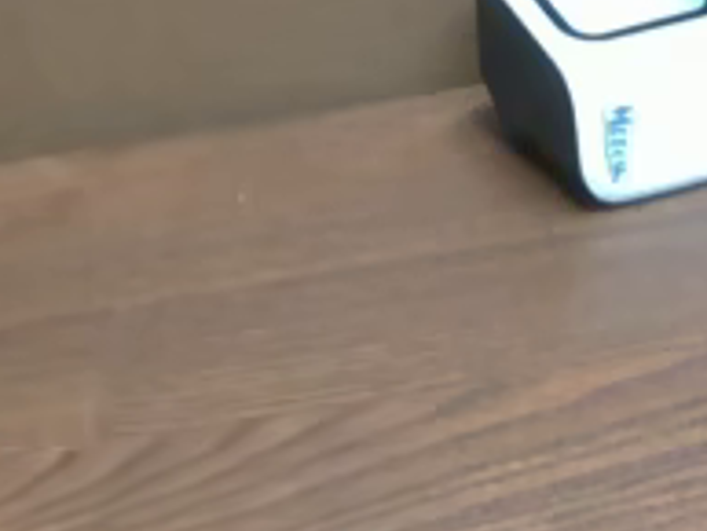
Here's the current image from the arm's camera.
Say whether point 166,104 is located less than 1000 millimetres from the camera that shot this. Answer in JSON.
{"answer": true}
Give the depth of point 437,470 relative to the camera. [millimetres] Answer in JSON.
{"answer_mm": 372}
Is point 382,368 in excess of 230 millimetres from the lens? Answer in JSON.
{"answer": true}
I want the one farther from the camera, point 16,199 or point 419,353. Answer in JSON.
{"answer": "point 16,199"}
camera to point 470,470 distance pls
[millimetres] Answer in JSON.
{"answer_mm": 371}
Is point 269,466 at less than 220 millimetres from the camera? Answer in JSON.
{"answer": false}
